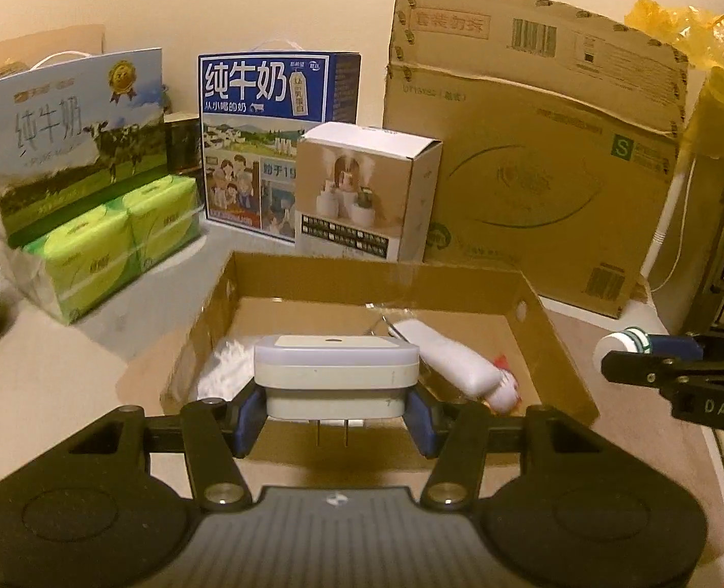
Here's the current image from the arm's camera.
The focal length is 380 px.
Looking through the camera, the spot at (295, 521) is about 0.05 m away.
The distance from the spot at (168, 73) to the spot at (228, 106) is 1.07 m.
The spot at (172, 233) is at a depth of 0.49 m.
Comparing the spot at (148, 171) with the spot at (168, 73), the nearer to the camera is the spot at (148, 171).
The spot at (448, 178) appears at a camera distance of 0.48 m.
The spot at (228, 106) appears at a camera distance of 0.48 m.
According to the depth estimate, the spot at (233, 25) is 1.01 m from the camera.
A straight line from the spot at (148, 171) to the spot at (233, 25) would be 0.93 m long.
